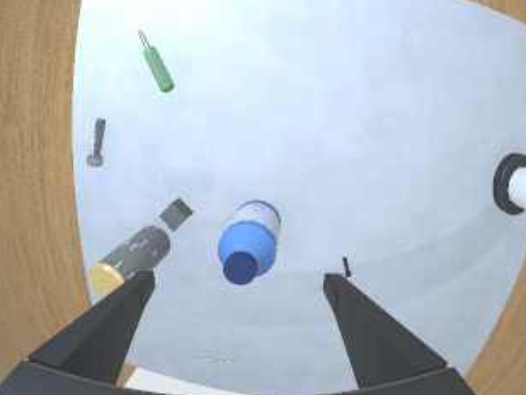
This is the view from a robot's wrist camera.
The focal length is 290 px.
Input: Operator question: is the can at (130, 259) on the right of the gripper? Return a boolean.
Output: False
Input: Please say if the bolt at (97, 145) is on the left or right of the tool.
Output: Left.
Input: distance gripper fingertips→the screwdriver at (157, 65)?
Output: Distance is 30 centimetres.
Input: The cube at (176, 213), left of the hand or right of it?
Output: I'm going with left.
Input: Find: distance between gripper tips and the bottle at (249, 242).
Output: 14 centimetres away.
